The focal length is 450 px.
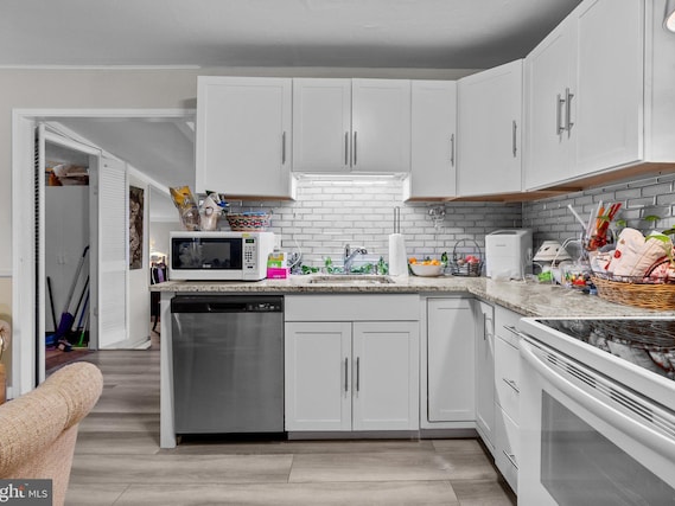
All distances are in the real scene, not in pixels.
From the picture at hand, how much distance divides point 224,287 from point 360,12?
5.62ft

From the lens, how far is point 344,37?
2.85 metres

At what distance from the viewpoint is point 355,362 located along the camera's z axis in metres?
2.53

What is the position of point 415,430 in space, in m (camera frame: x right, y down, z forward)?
(0.45, 1.01, 2.57)

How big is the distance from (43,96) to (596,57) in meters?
3.63

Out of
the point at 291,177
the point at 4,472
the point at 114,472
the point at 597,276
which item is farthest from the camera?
the point at 291,177

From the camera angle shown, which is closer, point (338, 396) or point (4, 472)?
point (4, 472)

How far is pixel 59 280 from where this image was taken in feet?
17.9

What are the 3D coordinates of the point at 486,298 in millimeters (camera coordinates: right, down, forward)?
(739, 223, 2224)

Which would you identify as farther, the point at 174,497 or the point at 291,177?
the point at 291,177

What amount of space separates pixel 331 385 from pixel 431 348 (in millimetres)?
597

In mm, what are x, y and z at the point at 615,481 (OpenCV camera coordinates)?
(559, 461, 899)

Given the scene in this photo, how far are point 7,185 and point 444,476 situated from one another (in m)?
3.57

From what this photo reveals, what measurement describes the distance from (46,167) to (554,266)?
591 cm

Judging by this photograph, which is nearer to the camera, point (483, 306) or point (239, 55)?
point (483, 306)

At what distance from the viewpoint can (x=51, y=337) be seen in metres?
5.20

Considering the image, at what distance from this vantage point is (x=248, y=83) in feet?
9.66

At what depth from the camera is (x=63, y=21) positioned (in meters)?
2.75

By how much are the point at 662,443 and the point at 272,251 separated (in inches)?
98.3

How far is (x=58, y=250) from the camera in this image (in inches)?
213

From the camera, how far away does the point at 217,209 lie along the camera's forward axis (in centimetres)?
284

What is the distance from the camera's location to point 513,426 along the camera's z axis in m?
1.96

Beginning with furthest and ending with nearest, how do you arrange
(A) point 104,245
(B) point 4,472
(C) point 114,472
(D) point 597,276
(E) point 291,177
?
(A) point 104,245 → (E) point 291,177 → (C) point 114,472 → (D) point 597,276 → (B) point 4,472
